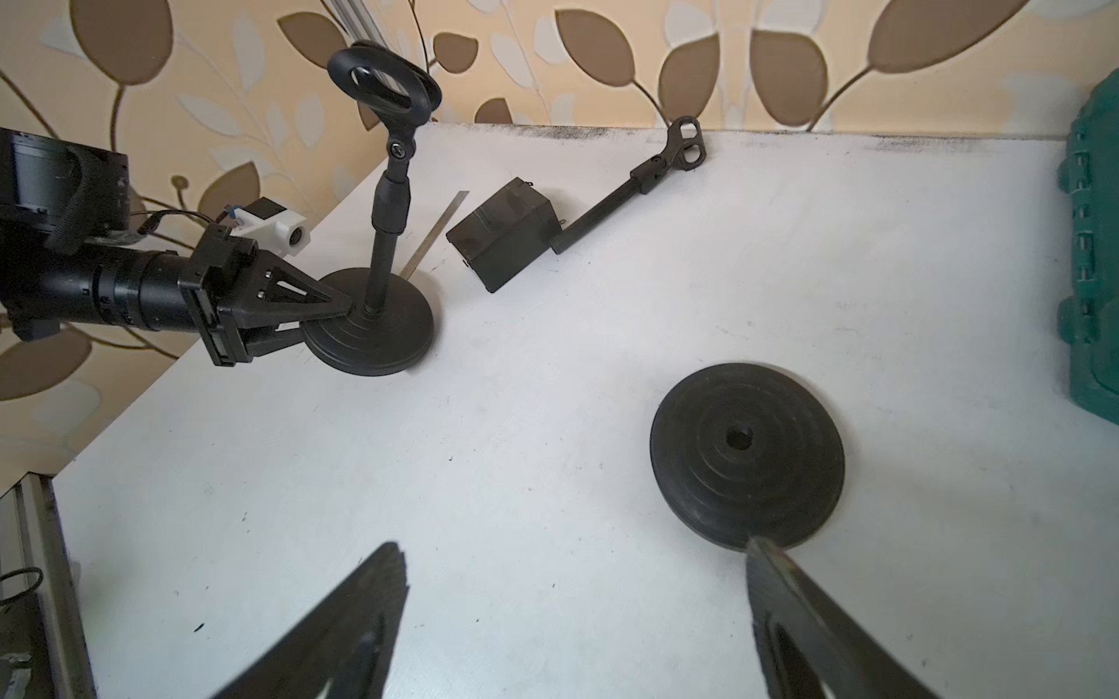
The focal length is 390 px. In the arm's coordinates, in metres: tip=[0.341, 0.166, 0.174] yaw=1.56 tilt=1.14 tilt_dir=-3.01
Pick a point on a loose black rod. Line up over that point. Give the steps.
Loose black rod: at (611, 204)
Where the gripper would land: (657, 623)
Error right in the picture ≈ -0.001 m
Error up in the picture ≈ 0.339 m
Picture right, in the arm's axes = (cos(yaw), sin(yaw)) = (cos(1.56), sin(1.56)) = (0.011, 1.000)
Picture up, in the arm's axes = (-sin(yaw), cos(yaw)) = (-1.000, 0.011)
Move = error right * picture right + error up * picture up = -0.001 * (0.011, 1.000) + 0.339 * (-1.000, 0.011) = (-0.339, 0.003) m
New position = tip + move = (0.341, 0.166) + (-0.339, 0.003) = (0.002, 0.169) m
Distance to move = sqrt((-0.339)^2 + 0.003^2) = 0.339 m
Lined up before the move (within 0.02 m)? 0.339 >= 0.02, so no
